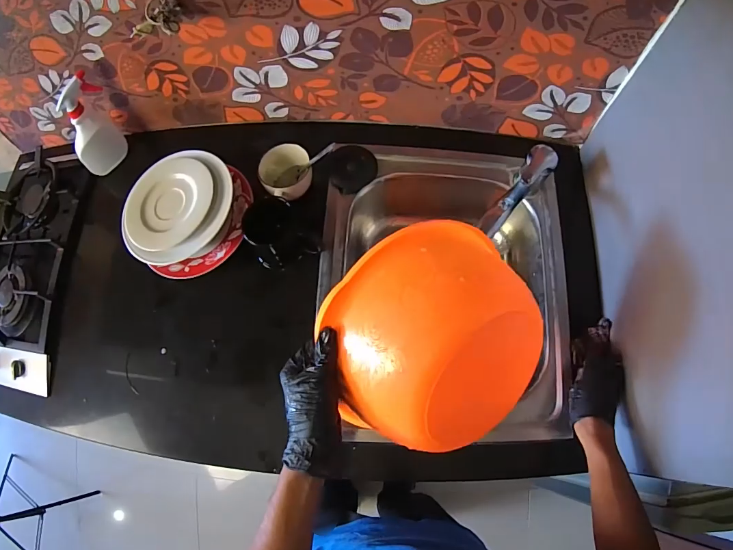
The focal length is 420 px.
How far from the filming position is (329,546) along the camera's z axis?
1.675 feet

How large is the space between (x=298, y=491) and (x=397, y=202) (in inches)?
50.90

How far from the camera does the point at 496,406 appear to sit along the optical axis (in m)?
0.383

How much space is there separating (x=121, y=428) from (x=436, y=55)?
79.8 cm

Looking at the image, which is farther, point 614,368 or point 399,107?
point 399,107

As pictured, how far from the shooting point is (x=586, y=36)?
1.612 ft

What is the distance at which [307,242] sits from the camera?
610 mm

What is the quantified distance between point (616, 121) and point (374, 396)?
59.4cm

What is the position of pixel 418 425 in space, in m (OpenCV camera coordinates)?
(0.046, 0.137, 0.364)

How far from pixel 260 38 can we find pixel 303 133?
12.50 inches

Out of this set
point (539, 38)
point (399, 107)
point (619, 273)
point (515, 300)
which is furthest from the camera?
point (399, 107)

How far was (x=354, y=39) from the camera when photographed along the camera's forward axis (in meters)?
0.576

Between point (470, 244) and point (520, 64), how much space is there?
0.377 metres

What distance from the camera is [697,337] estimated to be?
1.263ft

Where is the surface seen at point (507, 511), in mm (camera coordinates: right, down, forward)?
(479, 835, 1258)

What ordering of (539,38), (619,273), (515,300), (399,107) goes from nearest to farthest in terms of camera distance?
1. (515,300)
2. (539,38)
3. (619,273)
4. (399,107)

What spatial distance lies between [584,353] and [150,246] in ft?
2.276

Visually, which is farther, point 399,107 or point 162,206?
point 399,107

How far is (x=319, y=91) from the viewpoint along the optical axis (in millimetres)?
695

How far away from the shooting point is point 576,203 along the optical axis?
710 millimetres

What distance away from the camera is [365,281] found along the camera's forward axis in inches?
15.18

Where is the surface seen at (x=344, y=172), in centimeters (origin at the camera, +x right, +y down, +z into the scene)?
(-4.0, -17.3, 70.3)
